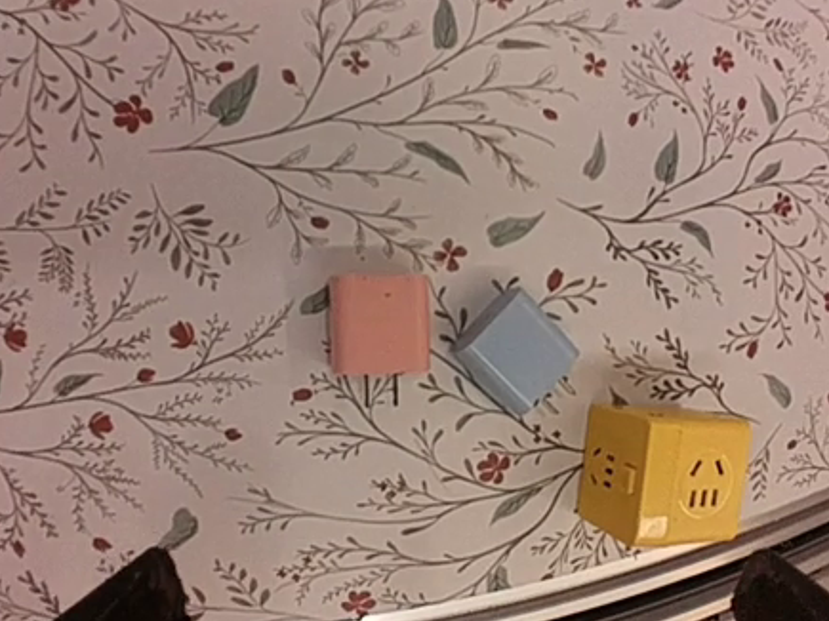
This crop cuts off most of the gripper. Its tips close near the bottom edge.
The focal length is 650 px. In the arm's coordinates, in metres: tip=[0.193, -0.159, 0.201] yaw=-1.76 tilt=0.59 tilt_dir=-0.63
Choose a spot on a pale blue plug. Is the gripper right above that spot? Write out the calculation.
Pale blue plug: pixel (517, 351)
Spot straight below the gripper: (336, 420)
Error right in the picture ≈ 0.076 m
Error up in the picture ≈ 0.033 m
Picture right, in the arm's axes = (cos(yaw), sin(yaw)) = (cos(-1.76), sin(-1.76)) = (-0.188, -0.982)
Picture up, in the arm's axes = (-sin(yaw), cos(yaw)) = (0.982, -0.188)
Move = error right * picture right + error up * picture up = 0.076 * (-0.188, -0.982) + 0.033 * (0.982, -0.188) = (0.018, -0.081) m
Goal = tip + move = (0.193, -0.159) + (0.018, -0.081) = (0.211, -0.240) m
Distance to move = sqrt(0.018^2 + (-0.081)^2) = 0.083 m
Lined up (within 0.02 m)? 0.083 >= 0.02, so no
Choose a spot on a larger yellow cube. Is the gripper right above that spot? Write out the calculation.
Larger yellow cube: pixel (666, 473)
Spot straight below the gripper: (336, 420)
Error right in the picture ≈ 0.133 m
Error up in the picture ≈ -0.020 m
Picture right, in the arm's axes = (cos(yaw), sin(yaw)) = (cos(-1.76), sin(-1.76)) = (-0.188, -0.982)
Picture up, in the arm's axes = (-sin(yaw), cos(yaw)) = (0.982, -0.188)
Move = error right * picture right + error up * picture up = 0.133 * (-0.188, -0.982) + (-0.020) * (0.982, -0.188) = (-0.045, -0.127) m
Goal = tip + move = (0.193, -0.159) + (-0.045, -0.127) = (0.148, -0.286) m
Distance to move = sqrt((-0.045)^2 + (-0.127)^2) = 0.135 m
Lined up (within 0.02 m)? 0.135 >= 0.02, so no
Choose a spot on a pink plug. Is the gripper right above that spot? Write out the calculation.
Pink plug: pixel (380, 322)
Spot straight below the gripper: (336, 420)
Error right in the picture ≈ 0.016 m
Error up in the picture ≈ 0.045 m
Picture right, in the arm's axes = (cos(yaw), sin(yaw)) = (cos(-1.76), sin(-1.76)) = (-0.188, -0.982)
Picture up, in the arm's axes = (-sin(yaw), cos(yaw)) = (0.982, -0.188)
Move = error right * picture right + error up * picture up = 0.016 * (-0.188, -0.982) + 0.045 * (0.982, -0.188) = (0.041, -0.024) m
Goal = tip + move = (0.193, -0.159) + (0.041, -0.024) = (0.234, -0.183) m
Distance to move = sqrt(0.041^2 + (-0.024)^2) = 0.048 m
Lined up (within 0.02 m)? 0.048 >= 0.02, so no
